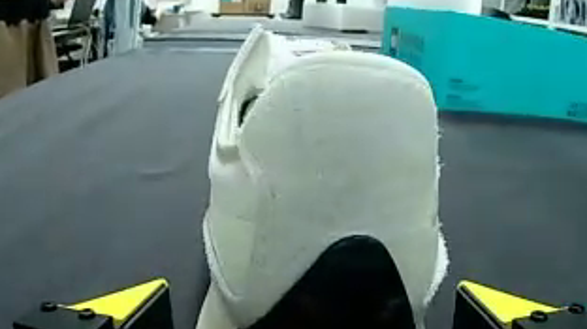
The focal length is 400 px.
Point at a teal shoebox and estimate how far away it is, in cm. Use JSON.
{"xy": [497, 66], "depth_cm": 49.2}
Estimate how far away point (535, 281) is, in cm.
18.7
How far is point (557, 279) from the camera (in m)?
0.187
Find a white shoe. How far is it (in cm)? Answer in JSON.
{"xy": [326, 162], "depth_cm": 8.7}
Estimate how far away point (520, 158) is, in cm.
36.4
